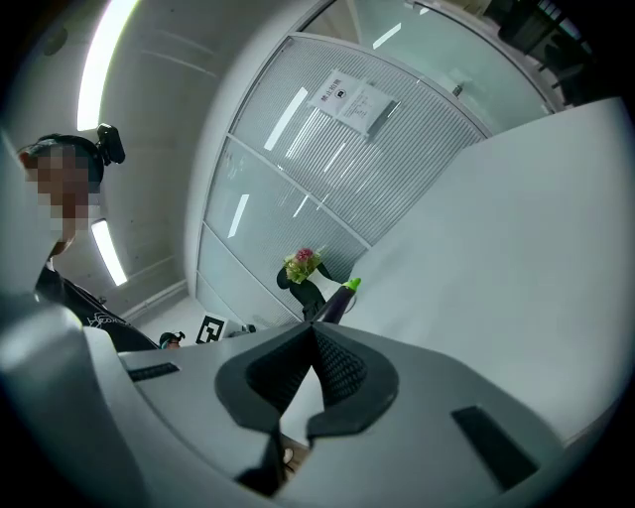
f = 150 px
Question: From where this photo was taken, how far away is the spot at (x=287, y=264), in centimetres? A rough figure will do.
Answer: The spot at (x=287, y=264) sits about 55 centimeters away.

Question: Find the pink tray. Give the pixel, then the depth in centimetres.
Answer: I can't spot any pink tray.

